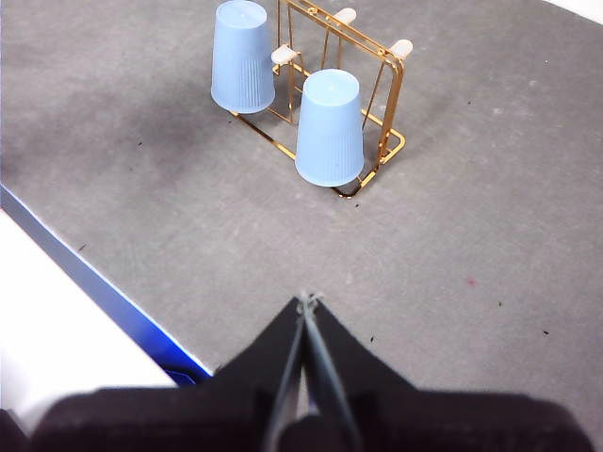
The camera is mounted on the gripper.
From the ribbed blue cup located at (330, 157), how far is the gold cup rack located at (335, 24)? 0.136 meters
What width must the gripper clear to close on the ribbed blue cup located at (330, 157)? 0.065 meters
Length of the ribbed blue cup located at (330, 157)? 0.123 meters
